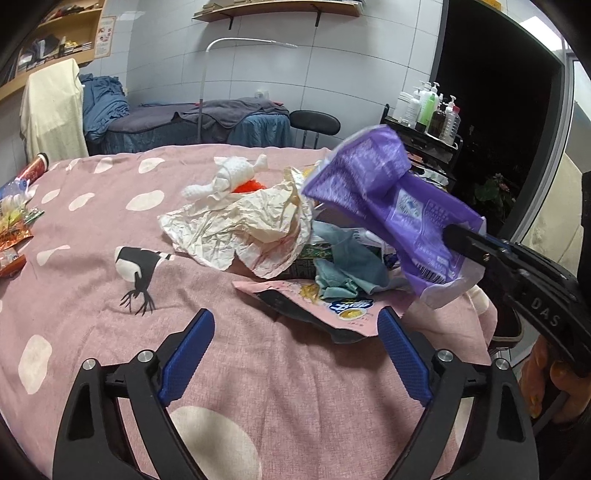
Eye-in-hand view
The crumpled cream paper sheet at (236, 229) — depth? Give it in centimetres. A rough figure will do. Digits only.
22
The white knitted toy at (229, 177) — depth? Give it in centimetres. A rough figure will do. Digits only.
23
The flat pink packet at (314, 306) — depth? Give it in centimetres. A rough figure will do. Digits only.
16
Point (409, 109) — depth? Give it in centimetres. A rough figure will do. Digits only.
77
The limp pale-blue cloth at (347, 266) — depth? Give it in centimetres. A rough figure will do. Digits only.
20
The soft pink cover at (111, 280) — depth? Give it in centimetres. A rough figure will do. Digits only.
16
